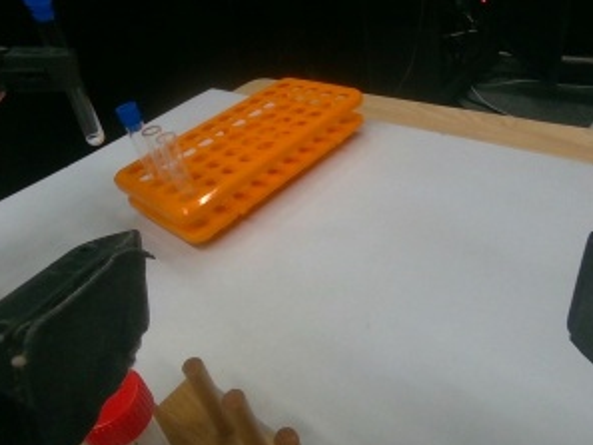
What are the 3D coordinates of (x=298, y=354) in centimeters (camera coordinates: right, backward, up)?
(0.1, -27.7, -8.4)

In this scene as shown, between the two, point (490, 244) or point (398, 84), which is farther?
point (398, 84)

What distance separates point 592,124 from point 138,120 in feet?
5.200

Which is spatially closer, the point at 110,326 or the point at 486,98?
the point at 110,326

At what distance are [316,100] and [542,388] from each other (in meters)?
0.342

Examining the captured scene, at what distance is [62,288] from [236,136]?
38.6 cm

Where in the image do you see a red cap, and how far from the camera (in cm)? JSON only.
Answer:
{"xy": [120, 414], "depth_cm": 17.8}

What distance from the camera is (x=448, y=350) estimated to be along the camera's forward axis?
0.256 m

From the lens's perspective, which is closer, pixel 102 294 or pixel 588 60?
pixel 102 294

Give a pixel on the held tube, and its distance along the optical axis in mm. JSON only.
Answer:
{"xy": [78, 108], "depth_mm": 311}

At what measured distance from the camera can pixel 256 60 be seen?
1535 mm

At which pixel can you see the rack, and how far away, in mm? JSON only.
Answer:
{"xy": [260, 142], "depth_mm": 411}

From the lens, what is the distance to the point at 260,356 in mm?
282

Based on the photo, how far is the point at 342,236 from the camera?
0.356m

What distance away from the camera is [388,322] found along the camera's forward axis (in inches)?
11.07

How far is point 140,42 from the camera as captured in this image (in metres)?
1.126

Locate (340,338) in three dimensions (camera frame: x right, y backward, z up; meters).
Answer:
(0.029, -0.279, -0.075)

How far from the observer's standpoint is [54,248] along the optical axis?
429 mm

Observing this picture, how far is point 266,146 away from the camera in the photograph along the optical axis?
1.351ft

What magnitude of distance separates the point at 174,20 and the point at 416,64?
835mm
